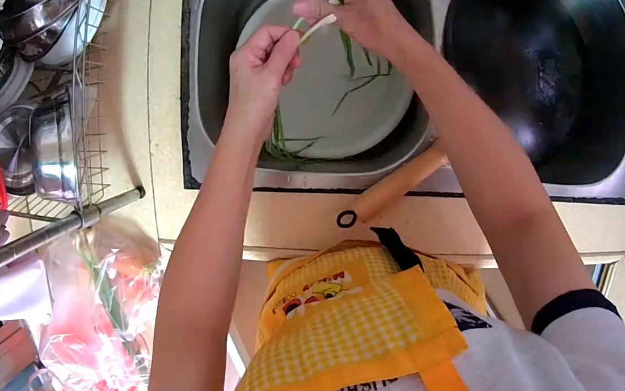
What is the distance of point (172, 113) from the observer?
474 mm

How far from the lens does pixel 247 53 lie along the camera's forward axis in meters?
0.316

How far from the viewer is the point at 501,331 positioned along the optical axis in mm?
191

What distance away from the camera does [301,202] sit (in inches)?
18.95

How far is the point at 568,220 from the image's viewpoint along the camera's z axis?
44.6 centimetres

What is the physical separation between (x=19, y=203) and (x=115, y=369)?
31.6 centimetres

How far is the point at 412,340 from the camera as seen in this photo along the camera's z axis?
0.644 ft

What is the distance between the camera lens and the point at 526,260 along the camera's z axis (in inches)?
10.30

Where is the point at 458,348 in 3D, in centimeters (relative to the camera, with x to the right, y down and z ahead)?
(8.6, 8.9, 17.8)

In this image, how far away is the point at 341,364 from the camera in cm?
19.6

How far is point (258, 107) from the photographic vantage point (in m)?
0.322

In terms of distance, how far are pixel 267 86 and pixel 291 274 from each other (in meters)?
0.227

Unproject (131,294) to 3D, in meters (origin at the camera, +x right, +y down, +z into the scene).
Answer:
(-0.286, 0.157, 0.487)

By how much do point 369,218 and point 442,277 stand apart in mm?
129

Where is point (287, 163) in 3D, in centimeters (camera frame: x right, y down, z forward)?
(-3.4, -4.3, 47.1)
